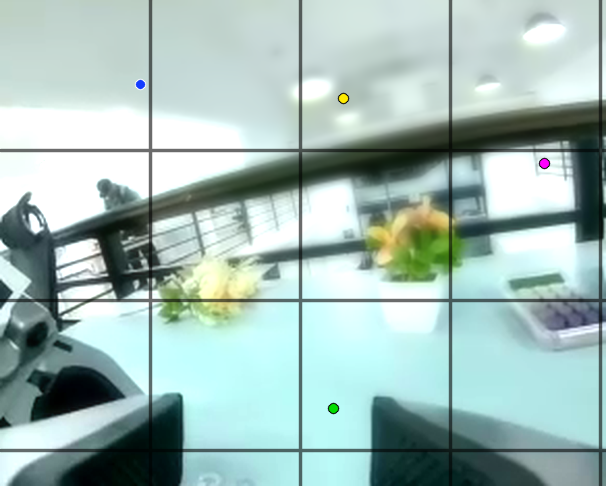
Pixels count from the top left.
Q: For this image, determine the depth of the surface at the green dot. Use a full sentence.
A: The photo places the surface at the green dot at a depth of 26 centimeters.
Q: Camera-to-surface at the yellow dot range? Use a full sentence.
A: In camera coordinates, the surface at the yellow dot has a depth of 587 centimeters.
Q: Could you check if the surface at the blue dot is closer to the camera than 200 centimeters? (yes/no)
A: No.
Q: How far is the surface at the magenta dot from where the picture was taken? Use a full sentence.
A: The camera is separated from the surface at the magenta dot by 518 centimeters.
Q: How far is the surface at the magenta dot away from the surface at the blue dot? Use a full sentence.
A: The surface at the magenta dot and the surface at the blue dot are 676 centimeters apart.
